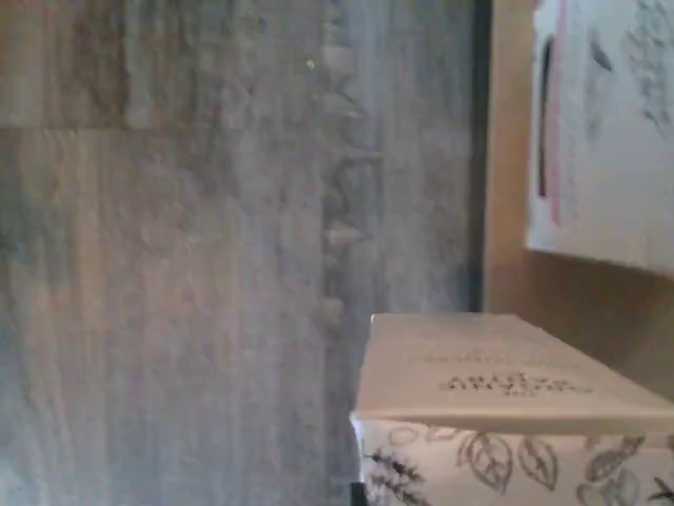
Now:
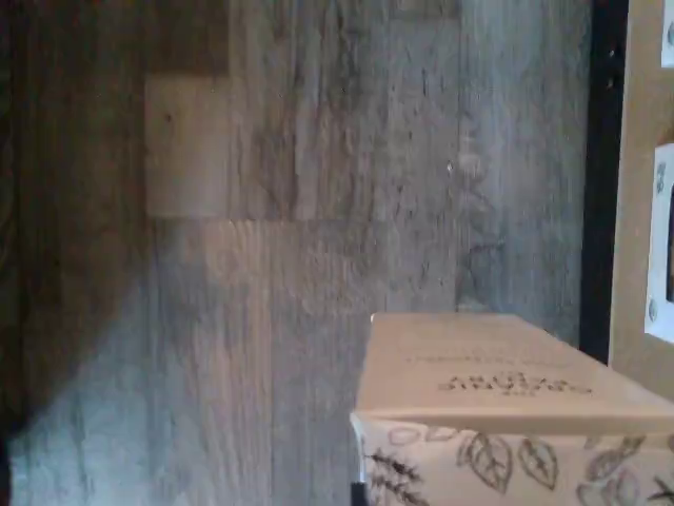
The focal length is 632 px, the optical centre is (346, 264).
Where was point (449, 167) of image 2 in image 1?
[309, 62]
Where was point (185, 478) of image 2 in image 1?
[7, 438]
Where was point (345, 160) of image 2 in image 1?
[185, 54]
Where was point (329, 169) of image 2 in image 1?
[165, 64]
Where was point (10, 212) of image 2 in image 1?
out of view
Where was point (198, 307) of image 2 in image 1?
[13, 234]
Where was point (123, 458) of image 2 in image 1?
out of view
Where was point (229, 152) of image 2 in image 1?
[44, 45]
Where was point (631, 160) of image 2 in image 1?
[507, 32]
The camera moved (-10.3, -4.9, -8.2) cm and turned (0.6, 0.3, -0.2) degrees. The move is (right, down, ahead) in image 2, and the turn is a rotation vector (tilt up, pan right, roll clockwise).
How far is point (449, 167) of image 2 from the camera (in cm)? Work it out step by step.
Same point in image 1: (309, 62)
Lens distortion: small
With the camera's turn undone = (309, 62) rotated by (-0.6, -0.3, 0.2) degrees = (306, 69)
Parallax in x = 306 - 449 = -143 px
Pixels from centre = 306 - 346 = -40 px
Depth = (focal length × move right - pixels from centre × move ahead) / parallax = (632 × (-10.3) - (-40) × (-8.2)) / (-143) = (-6509.6 - 328) / (-143) = -6837.6 / (-143) = 47.8 cm
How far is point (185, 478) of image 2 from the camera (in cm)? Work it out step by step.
Same point in image 1: (7, 438)
Lens distortion: small
With the camera's turn undone = (7, 438) rotated by (-0.6, -0.3, 0.2) degrees = (1, 444)
Parallax in x = 1 - 185 = -184 px
Pixels from centre = 1 - 346 = -345 px
Depth = (focal length × move right - pixels from centre × move ahead) / parallax = (632 × (-10.3) - (-345) × (-8.2)) / (-184) = (-6509.6 - 2829) / (-184) = -9338.6 / (-184) = 50.8 cm
